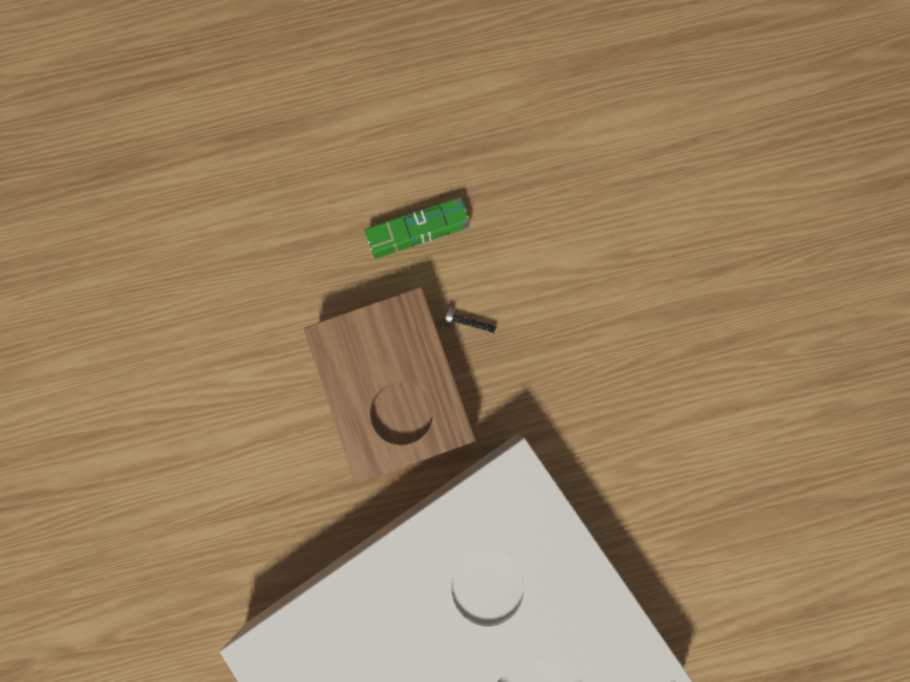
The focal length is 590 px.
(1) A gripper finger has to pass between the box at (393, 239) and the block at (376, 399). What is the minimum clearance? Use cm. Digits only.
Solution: 2.8
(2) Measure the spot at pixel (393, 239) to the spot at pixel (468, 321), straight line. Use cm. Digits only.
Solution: 5.8
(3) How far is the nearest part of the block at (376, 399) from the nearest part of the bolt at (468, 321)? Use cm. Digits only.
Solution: 0.5
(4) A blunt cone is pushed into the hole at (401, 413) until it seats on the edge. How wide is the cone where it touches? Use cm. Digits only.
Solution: 3.1
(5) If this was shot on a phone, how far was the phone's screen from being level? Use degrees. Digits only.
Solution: 6
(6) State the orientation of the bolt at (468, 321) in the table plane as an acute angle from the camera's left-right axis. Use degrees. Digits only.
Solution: 16
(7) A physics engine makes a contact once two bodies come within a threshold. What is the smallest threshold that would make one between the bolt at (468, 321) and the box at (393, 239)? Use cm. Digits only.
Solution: 3.9
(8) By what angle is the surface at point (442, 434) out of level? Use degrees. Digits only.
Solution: 0
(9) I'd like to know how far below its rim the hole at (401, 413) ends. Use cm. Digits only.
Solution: 0.8
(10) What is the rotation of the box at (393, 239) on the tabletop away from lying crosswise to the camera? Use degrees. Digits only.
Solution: 19
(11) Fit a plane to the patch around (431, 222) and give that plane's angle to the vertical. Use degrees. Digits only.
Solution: 89
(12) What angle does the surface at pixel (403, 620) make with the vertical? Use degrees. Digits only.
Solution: 90
